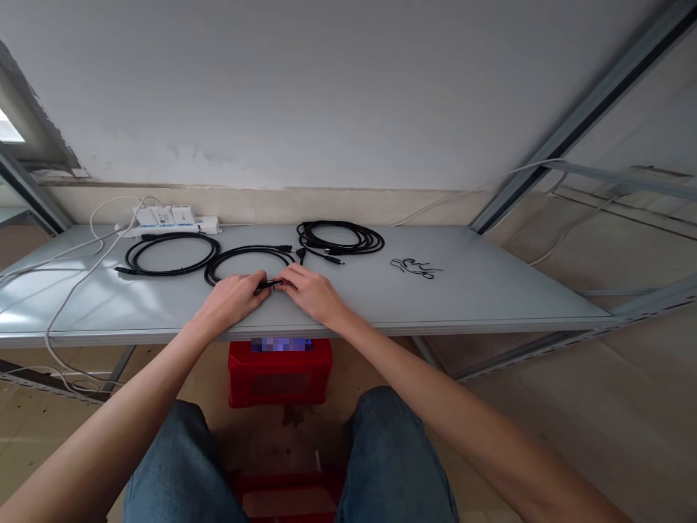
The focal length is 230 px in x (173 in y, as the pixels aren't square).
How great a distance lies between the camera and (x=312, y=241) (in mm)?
525

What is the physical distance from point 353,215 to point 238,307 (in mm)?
445

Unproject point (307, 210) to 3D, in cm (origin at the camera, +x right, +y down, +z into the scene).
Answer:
(-10.5, -17.4, 58.1)

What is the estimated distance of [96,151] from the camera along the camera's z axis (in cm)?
35.8

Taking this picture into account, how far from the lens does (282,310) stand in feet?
1.120

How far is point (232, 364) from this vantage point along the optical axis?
545mm

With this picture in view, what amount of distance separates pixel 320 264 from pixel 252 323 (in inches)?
8.42

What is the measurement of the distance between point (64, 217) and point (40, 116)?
27.1 cm

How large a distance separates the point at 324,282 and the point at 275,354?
1.316 feet

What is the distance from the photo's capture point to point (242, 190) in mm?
515

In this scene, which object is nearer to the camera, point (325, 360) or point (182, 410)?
point (182, 410)

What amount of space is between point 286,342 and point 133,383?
0.413 metres

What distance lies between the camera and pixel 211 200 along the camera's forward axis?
0.506m

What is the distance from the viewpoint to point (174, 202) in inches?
18.72

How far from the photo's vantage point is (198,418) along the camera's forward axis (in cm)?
40.3

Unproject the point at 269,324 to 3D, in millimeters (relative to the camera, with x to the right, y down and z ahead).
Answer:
(-114, 121, 319)

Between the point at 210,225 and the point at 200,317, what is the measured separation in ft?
1.107

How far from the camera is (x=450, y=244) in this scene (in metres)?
0.675

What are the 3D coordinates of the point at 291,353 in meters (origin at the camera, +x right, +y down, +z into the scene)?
(-0.152, 0.326, 0.598)
